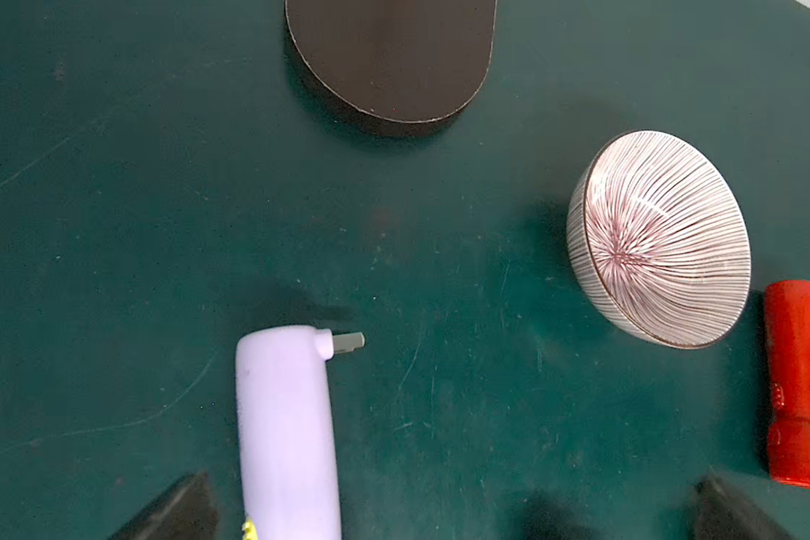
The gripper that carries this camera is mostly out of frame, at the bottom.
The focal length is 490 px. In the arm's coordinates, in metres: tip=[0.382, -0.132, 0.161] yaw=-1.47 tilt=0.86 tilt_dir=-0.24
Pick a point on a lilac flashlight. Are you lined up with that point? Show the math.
Lilac flashlight: at (286, 453)
Where the gripper would land if lowered straight down: (340, 451)
Gap right in the picture ≈ -0.025 m
Gap up in the picture ≈ 0.003 m
Picture right, in the arm's axes = (cos(yaw), sin(yaw)) = (cos(-1.47), sin(-1.47)) = (0.101, -0.995)
Picture up, in the arm's axes = (-sin(yaw), cos(yaw)) = (0.995, 0.101)
Move = gap right × picture right + gap up × picture up = -0.025 × (0.101, -0.995) + 0.003 × (0.995, 0.101) = (0.000, 0.025) m
New position = tip + move = (0.382, -0.132) + (0.000, 0.025) = (0.382, -0.107) m
Distance to move = √(0.000² + 0.025²) = 0.025 m
Lined up (within 0.02 m)? 0.025 ≥ 0.02, so no
